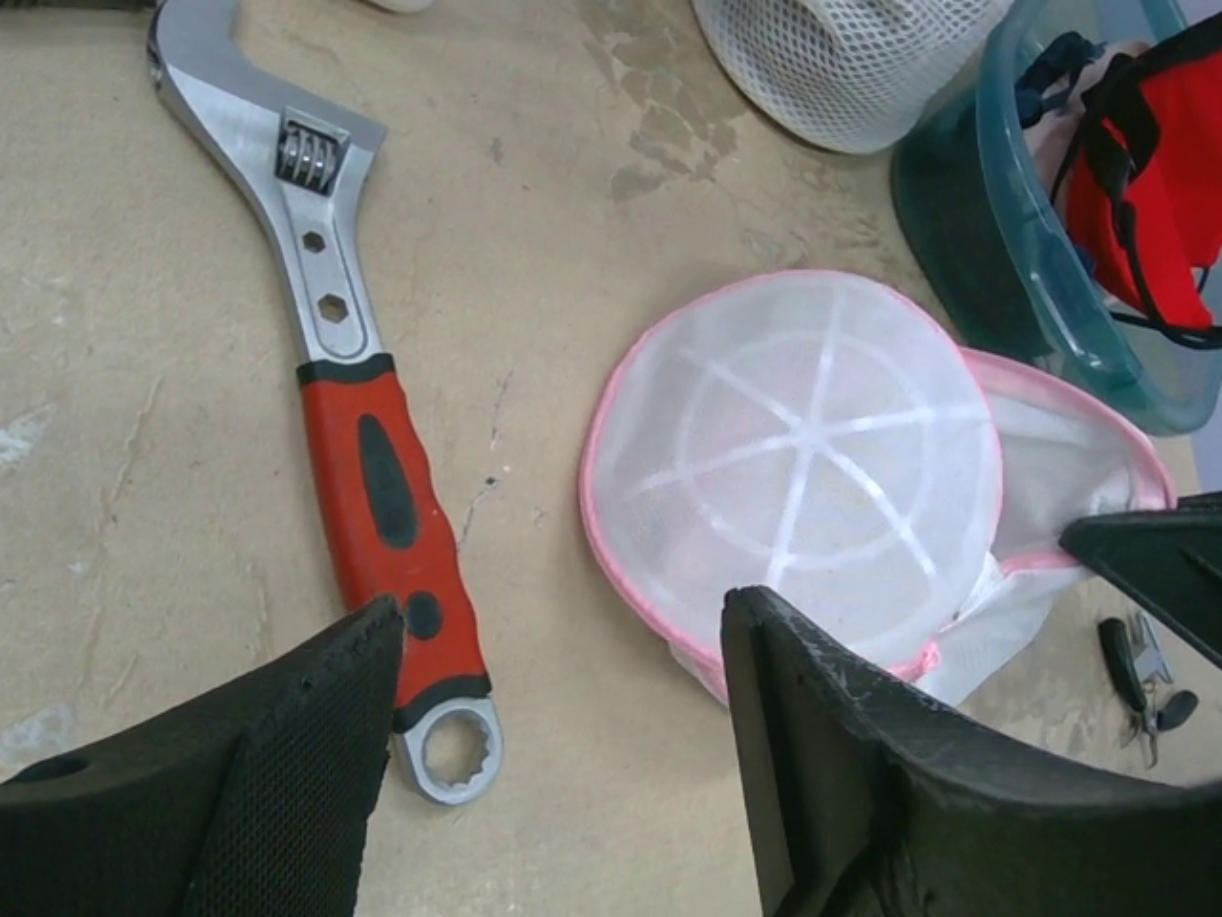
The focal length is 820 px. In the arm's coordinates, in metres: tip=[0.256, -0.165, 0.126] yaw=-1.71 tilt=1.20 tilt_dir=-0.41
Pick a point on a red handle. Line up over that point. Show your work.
Red handle: pixel (390, 539)
Where the gripper would land: (355, 641)
Error right in the image ≈ 0.002 m
Error up in the image ≈ 0.028 m
Image right, in the arm's axes = (cos(yaw), sin(yaw)) = (cos(-1.71), sin(-1.71)) = (-0.139, -0.990)
Image up, in the arm's axes = (-sin(yaw), cos(yaw)) = (0.990, -0.139)
Move = error right × image right + error up × image up = 0.002 × (-0.139, -0.990) + 0.028 × (0.990, -0.139) = (0.027, -0.006) m
Target = tip + move = (0.256, -0.165) + (0.027, -0.006) = (0.283, -0.171) m
Length of the move = √(0.027² + (-0.006)²) = 0.028 m
Lined up before moving (within 0.02 m)? 0.028 ≥ 0.02, so no
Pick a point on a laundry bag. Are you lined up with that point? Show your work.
Laundry bag: pixel (846, 463)
Where the gripper would land: (355, 641)
Error right in the image ≈ 0.137 m
Error up in the image ≈ 0.062 m
Image right, in the arm's axes = (cos(yaw), sin(yaw)) = (cos(-1.71), sin(-1.71)) = (-0.139, -0.990)
Image up, in the arm's axes = (-sin(yaw), cos(yaw)) = (0.990, -0.139)
Move = error right × image right + error up × image up = 0.137 × (-0.139, -0.990) + 0.062 × (0.990, -0.139) = (0.042, -0.144) m
Target = tip + move = (0.256, -0.165) + (0.042, -0.144) = (0.298, -0.309) m
Length of the move = √(0.042² + (-0.144)²) = 0.150 m
Lined up (within 0.02 m)? 0.150 ≥ 0.02, so no
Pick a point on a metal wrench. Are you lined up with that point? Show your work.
Metal wrench: pixel (289, 142)
Where the gripper would land: (355, 641)
Error right in the image ≈ -0.040 m
Error up in the image ≈ 0.143 m
Image right, in the arm's axes = (cos(yaw), sin(yaw)) = (cos(-1.71), sin(-1.71)) = (-0.139, -0.990)
Image up, in the arm's axes = (-sin(yaw), cos(yaw)) = (0.990, -0.139)
Move = error right × image right + error up × image up = -0.040 × (-0.139, -0.990) + 0.143 × (0.990, -0.139) = (0.147, 0.020) m
Target = tip + move = (0.256, -0.165) + (0.147, 0.020) = (0.403, -0.145) m
Length of the move = √(0.147² + 0.020²) = 0.148 m
Lined up (within 0.02 m)? 0.148 ≥ 0.02, so no
